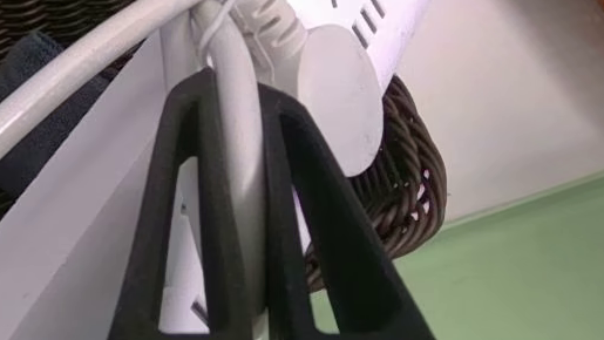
Prompt: Which one is closer to the lens, pixel [289, 245] or pixel [87, 2], in this image?
Response: pixel [289, 245]

Prompt: How much distance separates the camera from pixel [167, 46] in m? A rough figure will do.
Response: 0.18

Prompt: Compute the depth of pixel [447, 134] in camera coordinates. I need it in m. A rough figure will do.
Response: 0.45

Prompt: From where this photo was taken, how far away is pixel [467, 274] in m? A rough figure will do.
Response: 0.40

